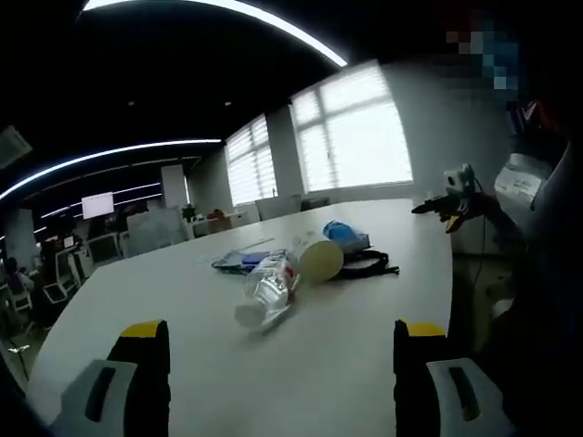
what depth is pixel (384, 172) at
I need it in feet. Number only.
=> 8
